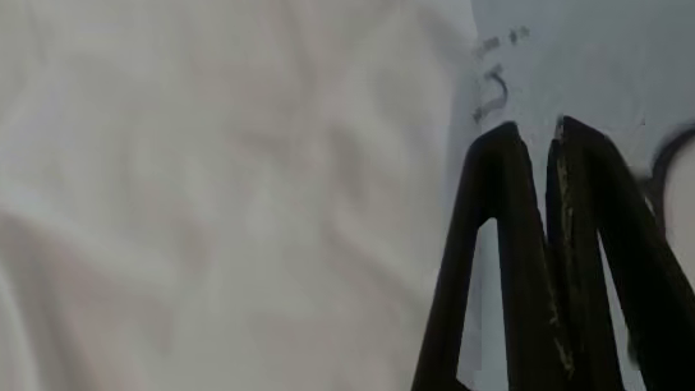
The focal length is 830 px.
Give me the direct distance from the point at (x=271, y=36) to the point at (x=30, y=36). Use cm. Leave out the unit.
10.6
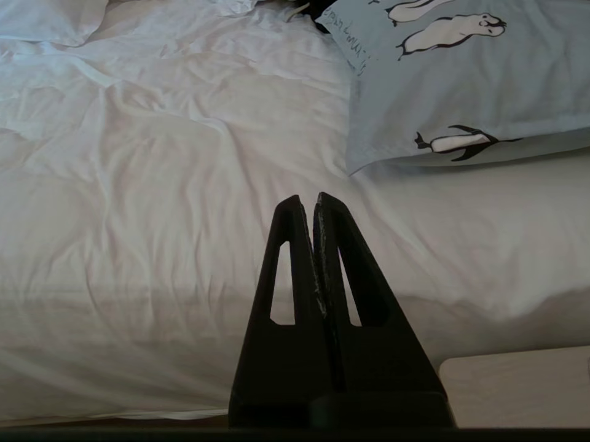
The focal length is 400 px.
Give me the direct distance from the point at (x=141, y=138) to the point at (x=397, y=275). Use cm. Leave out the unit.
38.8
